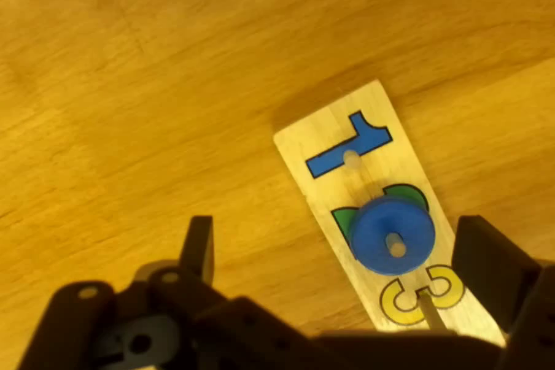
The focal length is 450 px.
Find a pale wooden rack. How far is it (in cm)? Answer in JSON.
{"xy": [316, 138], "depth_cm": 21.4}
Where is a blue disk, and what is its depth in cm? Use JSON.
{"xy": [377, 241], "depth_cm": 21.4}
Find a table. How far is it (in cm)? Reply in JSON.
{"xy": [46, 82], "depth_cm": 22.3}
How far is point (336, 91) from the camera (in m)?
0.213
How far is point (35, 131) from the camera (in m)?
0.231
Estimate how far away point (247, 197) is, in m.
0.231
